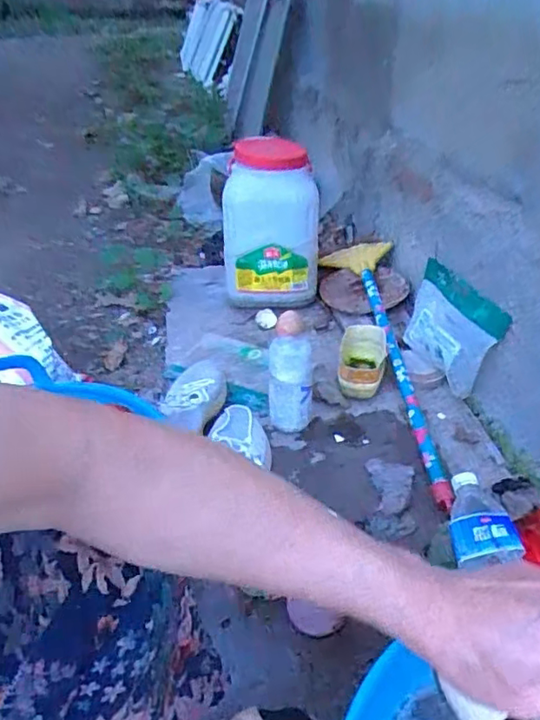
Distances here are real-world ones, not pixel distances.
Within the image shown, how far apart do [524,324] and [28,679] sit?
2.495 ft

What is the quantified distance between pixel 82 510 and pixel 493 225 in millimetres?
837

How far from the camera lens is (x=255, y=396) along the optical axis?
0.975m

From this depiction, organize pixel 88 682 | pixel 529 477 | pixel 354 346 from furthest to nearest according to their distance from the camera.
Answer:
pixel 354 346 → pixel 529 477 → pixel 88 682

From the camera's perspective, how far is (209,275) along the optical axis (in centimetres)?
139.8

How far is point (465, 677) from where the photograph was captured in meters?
0.270

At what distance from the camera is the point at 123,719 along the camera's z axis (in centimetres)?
36.8

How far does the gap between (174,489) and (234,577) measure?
5.8 cm

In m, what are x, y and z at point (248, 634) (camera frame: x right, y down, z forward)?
(-0.023, 0.302, 0.630)

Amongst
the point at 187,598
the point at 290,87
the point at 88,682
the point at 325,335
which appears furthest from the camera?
the point at 290,87

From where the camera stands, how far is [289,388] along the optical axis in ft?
2.768

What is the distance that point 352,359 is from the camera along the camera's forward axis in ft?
3.514

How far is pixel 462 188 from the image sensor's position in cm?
101.5

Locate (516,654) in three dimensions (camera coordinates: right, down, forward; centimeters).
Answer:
(11.3, 13.4, 26.1)

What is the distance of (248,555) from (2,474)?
0.392 ft

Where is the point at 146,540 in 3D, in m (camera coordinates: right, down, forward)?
(-0.060, 0.088, 0.279)

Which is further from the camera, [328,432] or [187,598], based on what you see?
[328,432]

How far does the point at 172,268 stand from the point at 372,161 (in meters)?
0.579

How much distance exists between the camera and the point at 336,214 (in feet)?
5.354

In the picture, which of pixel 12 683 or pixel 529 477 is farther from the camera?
pixel 529 477

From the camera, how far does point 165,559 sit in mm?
283

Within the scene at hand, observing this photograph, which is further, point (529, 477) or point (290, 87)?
point (290, 87)

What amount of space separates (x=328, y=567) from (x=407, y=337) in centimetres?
83.9
